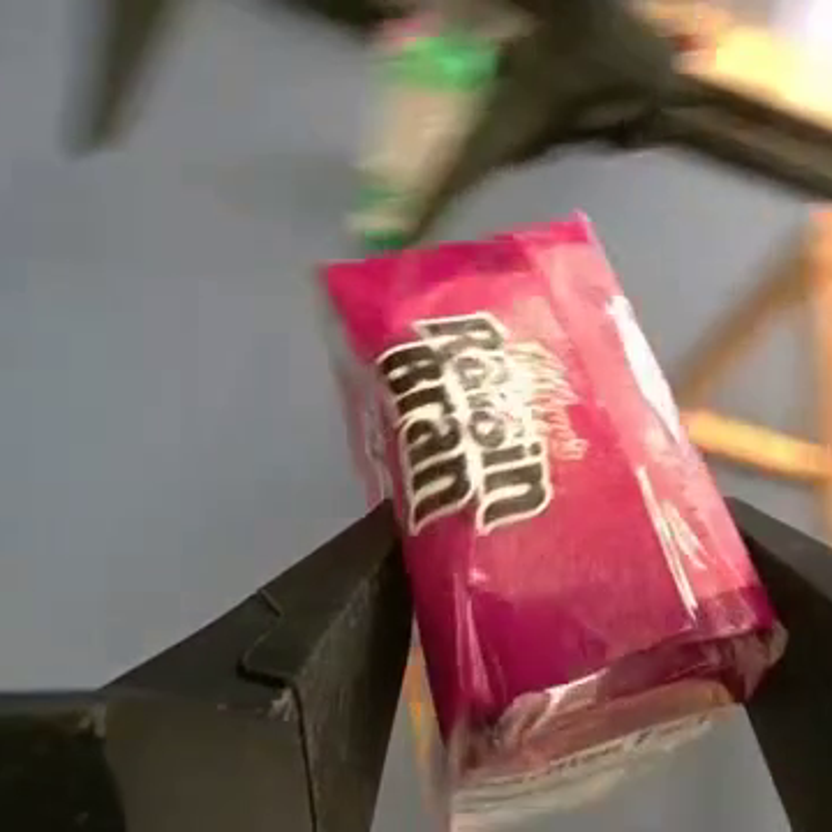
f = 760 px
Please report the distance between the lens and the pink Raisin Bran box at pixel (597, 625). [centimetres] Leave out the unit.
7.7
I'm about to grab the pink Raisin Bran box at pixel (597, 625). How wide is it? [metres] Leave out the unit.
0.036
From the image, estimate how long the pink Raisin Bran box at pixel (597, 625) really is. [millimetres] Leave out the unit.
68
